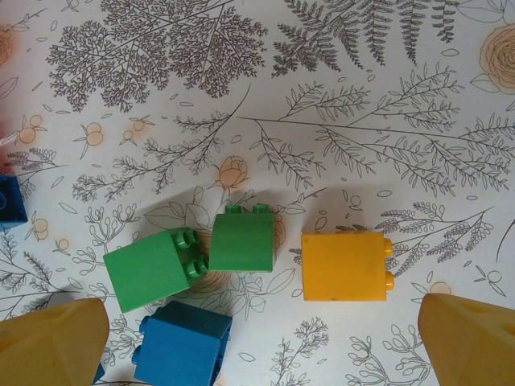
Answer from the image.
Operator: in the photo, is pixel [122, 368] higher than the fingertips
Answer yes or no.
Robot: No.
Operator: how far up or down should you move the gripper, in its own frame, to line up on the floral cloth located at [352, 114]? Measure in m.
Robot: Up: 0.036 m.
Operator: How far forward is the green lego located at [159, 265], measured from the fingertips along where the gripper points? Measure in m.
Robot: 0.058 m.
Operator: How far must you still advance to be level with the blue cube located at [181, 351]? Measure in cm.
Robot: 3.7 cm.
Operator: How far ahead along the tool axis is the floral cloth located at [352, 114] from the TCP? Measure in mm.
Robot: 116 mm.
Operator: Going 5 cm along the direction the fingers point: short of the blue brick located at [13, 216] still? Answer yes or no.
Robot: Yes.
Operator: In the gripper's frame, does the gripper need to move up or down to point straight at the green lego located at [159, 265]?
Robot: Down.
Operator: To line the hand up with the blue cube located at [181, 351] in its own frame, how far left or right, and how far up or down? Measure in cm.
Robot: Left: 3.9 cm / down: 6.4 cm.
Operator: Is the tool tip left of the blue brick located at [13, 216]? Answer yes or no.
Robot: No.
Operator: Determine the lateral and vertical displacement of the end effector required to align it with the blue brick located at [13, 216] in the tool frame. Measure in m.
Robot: Left: 0.156 m / down: 0.025 m.
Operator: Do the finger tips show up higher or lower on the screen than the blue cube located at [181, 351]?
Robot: Higher.
